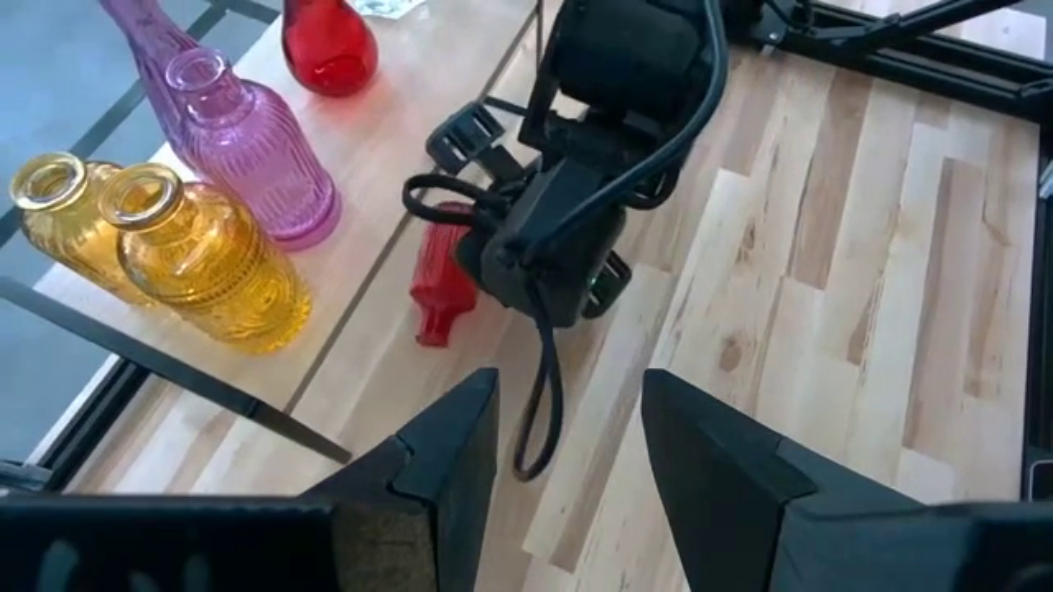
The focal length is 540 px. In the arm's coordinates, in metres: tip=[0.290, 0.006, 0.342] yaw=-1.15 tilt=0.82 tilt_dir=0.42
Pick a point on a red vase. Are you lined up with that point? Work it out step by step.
Red vase: pixel (326, 35)
Spot straight below the gripper: (544, 525)
Error right in the image ≈ -0.156 m
Error up in the image ≈ 0.307 m
Image right, in the arm's axes = (cos(yaw), sin(yaw)) = (cos(-1.15), sin(-1.15)) = (0.408, -0.913)
Image up, in the arm's axes = (-sin(yaw), cos(yaw)) = (0.913, 0.408)
Move = error right × image right + error up × image up = -0.156 × (0.408, -0.913) + 0.307 × (0.913, 0.408) = (0.217, 0.268) m
Goal = tip + move = (0.290, 0.006) + (0.217, 0.268) = (0.507, 0.274) m
Length of the move = √(0.217² + 0.268²) = 0.345 m
Lined up (within 0.02 m)? 0.345 ≥ 0.02, so no
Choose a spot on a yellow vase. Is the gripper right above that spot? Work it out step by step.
Yellow vase: pixel (199, 257)
Spot straight below the gripper: (544, 525)
Error right in the image ≈ -0.165 m
Error up in the image ≈ 0.097 m
Image right, in the arm's axes = (cos(yaw), sin(yaw)) = (cos(-1.15), sin(-1.15)) = (0.408, -0.913)
Image up, in the arm's axes = (-sin(yaw), cos(yaw)) = (0.913, 0.408)
Move = error right × image right + error up × image up = -0.165 × (0.408, -0.913) + 0.097 × (0.913, 0.408) = (0.021, 0.190) m
Goal = tip + move = (0.290, 0.006) + (0.021, 0.190) = (0.311, 0.196) m
Length of the move = √(0.021² + 0.190²) = 0.191 m
Lined up (within 0.02 m)? 0.191 ≥ 0.02, so no
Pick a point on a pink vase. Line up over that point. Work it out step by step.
Pink vase: pixel (247, 148)
Spot straight below the gripper: (544, 525)
Error right in the image ≈ -0.162 m
Error up in the image ≈ 0.168 m
Image right, in the arm's axes = (cos(yaw), sin(yaw)) = (cos(-1.15), sin(-1.15)) = (0.408, -0.913)
Image up, in the arm's axes = (-sin(yaw), cos(yaw)) = (0.913, 0.408)
Move = error right × image right + error up × image up = -0.162 × (0.408, -0.913) + 0.168 × (0.913, 0.408) = (0.087, 0.216) m
Goal = tip + move = (0.290, 0.006) + (0.087, 0.216) = (0.377, 0.222) m
Length of the move = √(0.087² + 0.216²) = 0.233 m
Already lined up (within 0.02 m)? 0.233 ≥ 0.02, so no
